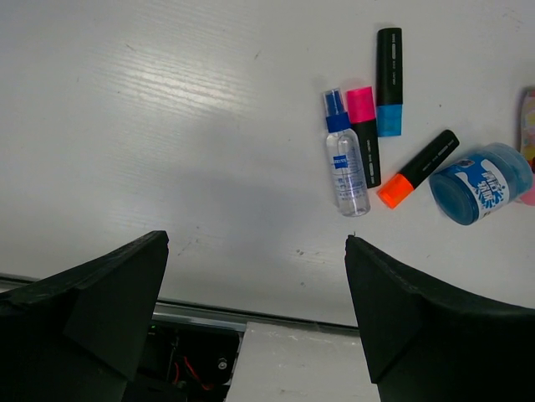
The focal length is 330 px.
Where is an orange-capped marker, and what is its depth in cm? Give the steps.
Pixel: (424, 163)
Edges: (383, 202), (454, 135)
Size in pixels = sqrt((454 - 383)^2 + (202 - 135)^2) = 98 px
True size ≈ 10.6 cm
Distance from the camera = focal length * true size / size in pixels = 330 * 10.6 / 98 = 35.7 cm
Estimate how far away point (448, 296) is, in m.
0.078
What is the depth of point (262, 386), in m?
0.412
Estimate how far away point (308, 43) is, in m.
0.319
